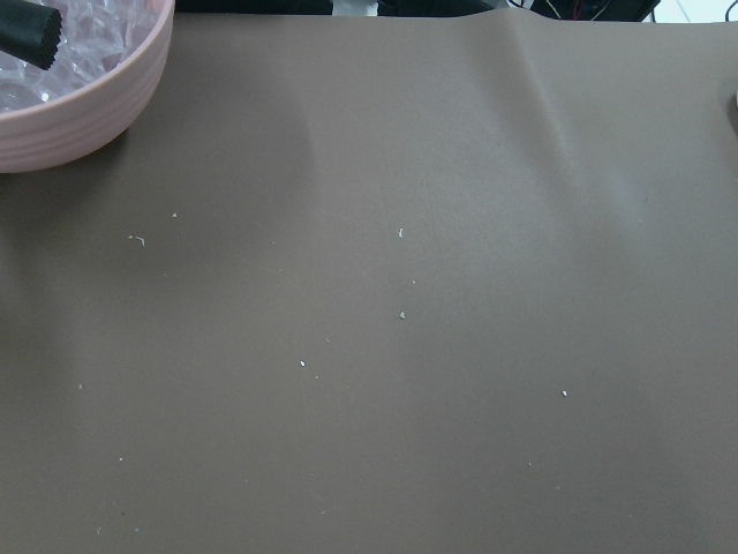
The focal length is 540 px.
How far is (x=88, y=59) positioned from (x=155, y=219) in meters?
0.098

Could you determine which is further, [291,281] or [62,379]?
[291,281]

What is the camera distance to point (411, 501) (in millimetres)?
295

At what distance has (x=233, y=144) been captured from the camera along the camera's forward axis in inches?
14.41

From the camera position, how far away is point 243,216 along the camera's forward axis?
13.62 inches

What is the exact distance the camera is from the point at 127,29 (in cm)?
32.0

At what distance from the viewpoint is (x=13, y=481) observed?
0.863 feet

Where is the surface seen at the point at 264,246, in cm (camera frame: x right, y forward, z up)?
(-6.6, 34.0, 2.1)

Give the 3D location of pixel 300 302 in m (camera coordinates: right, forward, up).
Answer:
(-0.042, 0.329, -0.014)

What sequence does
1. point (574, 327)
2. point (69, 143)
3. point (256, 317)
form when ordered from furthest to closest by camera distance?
point (574, 327) → point (256, 317) → point (69, 143)

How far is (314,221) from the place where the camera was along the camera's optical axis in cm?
35.4

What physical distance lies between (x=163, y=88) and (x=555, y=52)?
32.5 centimetres

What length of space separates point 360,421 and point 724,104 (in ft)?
1.446

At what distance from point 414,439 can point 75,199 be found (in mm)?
251

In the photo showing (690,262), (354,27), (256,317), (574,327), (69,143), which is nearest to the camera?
(69,143)

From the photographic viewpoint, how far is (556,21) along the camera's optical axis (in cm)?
48.4

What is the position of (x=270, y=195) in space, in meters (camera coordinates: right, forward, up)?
(-0.066, 0.355, 0.056)

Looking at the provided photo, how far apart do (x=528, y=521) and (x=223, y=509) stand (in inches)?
6.64

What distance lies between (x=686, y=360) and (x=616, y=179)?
0.146 meters

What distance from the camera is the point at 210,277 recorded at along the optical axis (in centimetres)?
32.5

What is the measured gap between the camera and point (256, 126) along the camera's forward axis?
0.376 metres

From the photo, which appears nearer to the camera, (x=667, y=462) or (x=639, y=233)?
(x=667, y=462)

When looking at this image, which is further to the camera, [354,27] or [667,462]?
[354,27]
